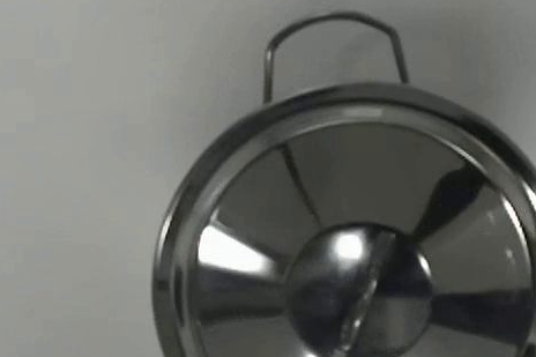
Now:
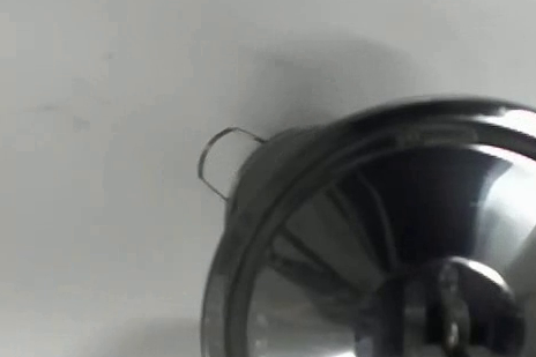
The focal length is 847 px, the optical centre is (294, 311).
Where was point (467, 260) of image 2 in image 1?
moved
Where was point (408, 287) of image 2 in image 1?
moved
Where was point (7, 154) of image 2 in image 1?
out of view
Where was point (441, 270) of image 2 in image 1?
moved
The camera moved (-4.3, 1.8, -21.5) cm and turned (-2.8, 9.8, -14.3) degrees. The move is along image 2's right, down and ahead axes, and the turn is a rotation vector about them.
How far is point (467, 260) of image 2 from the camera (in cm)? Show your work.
Match in image 1: it moved, so can't triangulate
Depth ≈ 18.1 cm
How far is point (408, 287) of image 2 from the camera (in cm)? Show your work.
Match in image 1: it moved, so can't triangulate
Depth ≈ 18.1 cm
